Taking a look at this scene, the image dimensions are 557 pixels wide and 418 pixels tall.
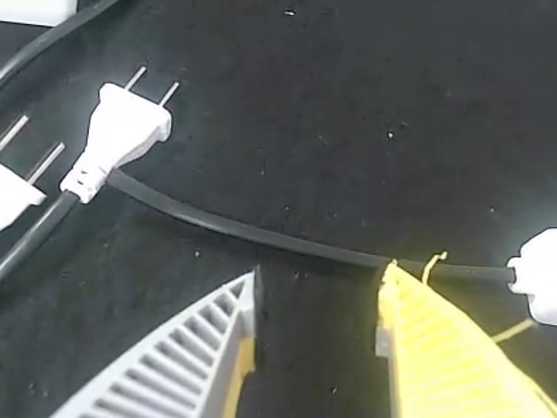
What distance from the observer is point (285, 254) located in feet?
0.654

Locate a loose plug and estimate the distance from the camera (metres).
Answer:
[127, 125], 0.194 metres

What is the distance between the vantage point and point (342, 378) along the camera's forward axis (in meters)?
0.186

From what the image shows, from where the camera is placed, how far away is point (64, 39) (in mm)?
222

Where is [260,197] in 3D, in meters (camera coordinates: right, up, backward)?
(-0.006, 0.004, -0.207)

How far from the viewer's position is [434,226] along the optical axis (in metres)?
0.212

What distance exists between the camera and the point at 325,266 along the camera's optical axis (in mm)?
200

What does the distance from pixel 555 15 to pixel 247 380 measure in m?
0.214

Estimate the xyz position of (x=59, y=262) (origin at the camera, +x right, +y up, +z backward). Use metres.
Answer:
(-0.066, -0.016, -0.188)

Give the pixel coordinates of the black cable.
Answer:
(246, 234)

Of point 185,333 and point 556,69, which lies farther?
point 556,69

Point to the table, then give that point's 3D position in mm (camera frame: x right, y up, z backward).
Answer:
[439,25], at (70, 79, -254)

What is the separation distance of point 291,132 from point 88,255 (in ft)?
0.265

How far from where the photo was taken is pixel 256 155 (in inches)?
8.39

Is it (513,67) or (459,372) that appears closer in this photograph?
(459,372)

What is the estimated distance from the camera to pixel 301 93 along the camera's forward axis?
228mm

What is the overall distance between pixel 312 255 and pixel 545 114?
121 mm

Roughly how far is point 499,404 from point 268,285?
0.109 m

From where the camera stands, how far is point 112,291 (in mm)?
186

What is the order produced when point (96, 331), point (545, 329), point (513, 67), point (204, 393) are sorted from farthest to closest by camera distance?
point (513, 67) → point (545, 329) → point (96, 331) → point (204, 393)
